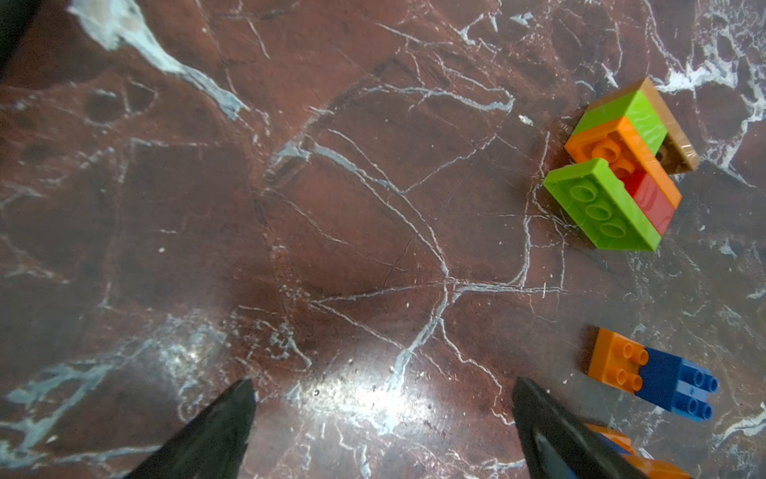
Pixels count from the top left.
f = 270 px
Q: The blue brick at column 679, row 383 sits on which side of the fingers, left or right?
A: My answer: right.
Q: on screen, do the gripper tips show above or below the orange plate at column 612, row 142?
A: The gripper tips appear below the orange plate at column 612, row 142 in the shot.
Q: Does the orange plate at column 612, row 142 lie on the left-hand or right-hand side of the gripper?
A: Hmm, right.
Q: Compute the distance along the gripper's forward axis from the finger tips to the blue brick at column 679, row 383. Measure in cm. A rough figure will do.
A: 5 cm.
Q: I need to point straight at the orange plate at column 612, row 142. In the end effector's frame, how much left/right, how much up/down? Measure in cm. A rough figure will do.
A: You'd move 13 cm to the right and 7 cm up.
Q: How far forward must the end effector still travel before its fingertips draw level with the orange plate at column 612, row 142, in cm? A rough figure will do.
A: That'd be 10 cm.
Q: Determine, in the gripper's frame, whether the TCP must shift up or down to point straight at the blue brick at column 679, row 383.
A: In the gripper frame, the vertical direction toward the blue brick at column 679, row 383 is down.
